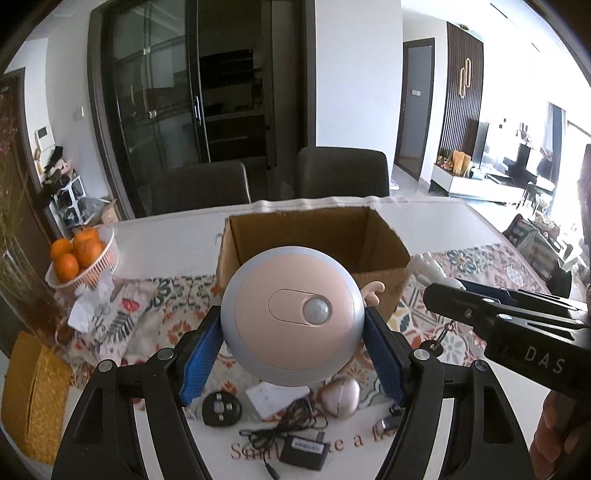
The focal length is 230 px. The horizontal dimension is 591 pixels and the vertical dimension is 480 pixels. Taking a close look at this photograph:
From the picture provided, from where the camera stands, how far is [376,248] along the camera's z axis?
34.3 centimetres

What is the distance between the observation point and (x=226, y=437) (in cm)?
21.5

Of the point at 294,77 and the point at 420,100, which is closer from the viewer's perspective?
the point at 294,77

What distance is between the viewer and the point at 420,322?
13.61 inches

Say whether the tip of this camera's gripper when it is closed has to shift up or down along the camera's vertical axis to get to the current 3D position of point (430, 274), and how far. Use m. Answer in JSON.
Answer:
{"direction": "up", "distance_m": 0.019}

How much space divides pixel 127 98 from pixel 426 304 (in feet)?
6.180

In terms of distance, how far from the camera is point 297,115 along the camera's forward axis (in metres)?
1.385

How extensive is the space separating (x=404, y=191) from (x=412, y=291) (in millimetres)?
2544

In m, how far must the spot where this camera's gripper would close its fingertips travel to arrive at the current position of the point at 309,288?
0.038

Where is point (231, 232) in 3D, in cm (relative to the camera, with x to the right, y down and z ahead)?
(-9.6, -2.9, 34.7)

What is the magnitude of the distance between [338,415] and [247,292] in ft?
0.782

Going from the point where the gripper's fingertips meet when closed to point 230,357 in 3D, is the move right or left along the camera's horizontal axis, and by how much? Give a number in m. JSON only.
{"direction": "left", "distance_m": 0.096}

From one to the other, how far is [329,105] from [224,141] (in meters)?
2.269

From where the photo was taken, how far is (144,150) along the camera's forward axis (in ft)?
4.249

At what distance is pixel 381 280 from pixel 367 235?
146mm

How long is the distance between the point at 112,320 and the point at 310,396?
0.344 metres

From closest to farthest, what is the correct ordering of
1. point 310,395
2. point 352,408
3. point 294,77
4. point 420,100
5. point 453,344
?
point 352,408, point 310,395, point 453,344, point 294,77, point 420,100

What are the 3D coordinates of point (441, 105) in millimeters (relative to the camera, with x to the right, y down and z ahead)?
(1731, -1701, 1816)

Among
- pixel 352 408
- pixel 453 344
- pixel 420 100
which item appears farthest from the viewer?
pixel 420 100

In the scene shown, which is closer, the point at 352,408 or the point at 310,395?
the point at 352,408

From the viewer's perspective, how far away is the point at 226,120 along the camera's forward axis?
2749 mm

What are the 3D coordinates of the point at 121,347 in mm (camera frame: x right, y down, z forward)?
(-290, 163, 278)

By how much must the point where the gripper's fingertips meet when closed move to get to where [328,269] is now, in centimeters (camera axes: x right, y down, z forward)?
(1.7, -2.6, -2.6)

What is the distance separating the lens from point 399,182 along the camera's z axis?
2714mm

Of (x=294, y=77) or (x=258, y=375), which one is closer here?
(x=258, y=375)

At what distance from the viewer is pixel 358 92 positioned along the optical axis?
1.126 m

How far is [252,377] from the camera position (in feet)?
0.948
